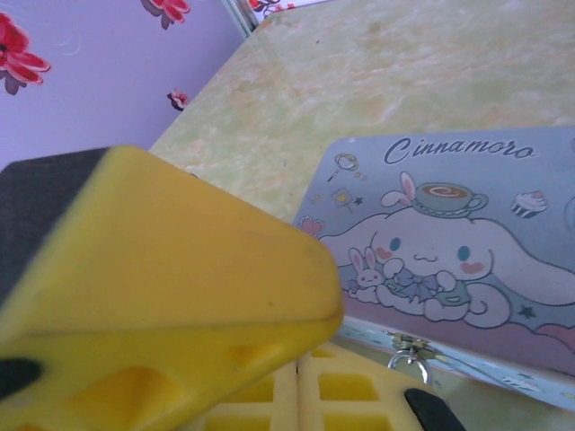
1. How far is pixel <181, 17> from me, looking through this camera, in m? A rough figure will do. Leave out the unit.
0.65
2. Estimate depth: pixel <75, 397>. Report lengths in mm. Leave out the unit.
37
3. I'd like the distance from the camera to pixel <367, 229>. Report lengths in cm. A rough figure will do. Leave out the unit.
21
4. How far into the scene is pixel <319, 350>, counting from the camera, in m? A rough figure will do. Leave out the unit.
0.08
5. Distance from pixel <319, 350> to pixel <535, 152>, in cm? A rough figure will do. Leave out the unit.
17
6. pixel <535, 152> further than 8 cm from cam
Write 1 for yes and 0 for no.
1
